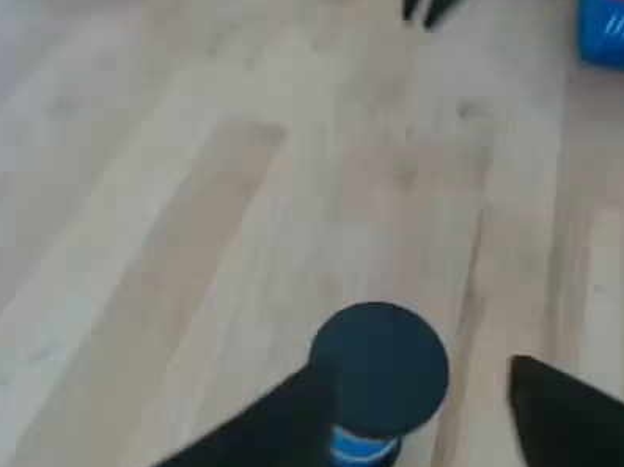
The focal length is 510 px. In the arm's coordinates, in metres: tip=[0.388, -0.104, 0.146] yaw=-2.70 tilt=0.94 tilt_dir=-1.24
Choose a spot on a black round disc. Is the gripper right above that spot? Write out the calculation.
Black round disc: pixel (376, 341)
Spot straight below the gripper: (382, 439)
Gap right in the picture ≈ -0.002 m
Gap up in the picture ≈ 0.031 m
Picture right, in the arm's axes = (cos(yaw), sin(yaw)) = (cos(-2.70), sin(-2.70)) = (-0.904, -0.427)
Picture up, in the arm's axes = (-sin(yaw), cos(yaw)) = (0.427, -0.904)
Move = gap right × picture right + gap up × picture up = -0.002 × (-0.904, -0.427) + 0.031 × (0.427, -0.904) = (0.015, -0.027) m
Goal = tip + move = (0.388, -0.104) + (0.015, -0.027) = (0.403, -0.131) m
Length of the move = √(0.015² + (-0.027)²) = 0.031 m
Lined up (within 0.02 m)? 0.031 ≥ 0.02, so no
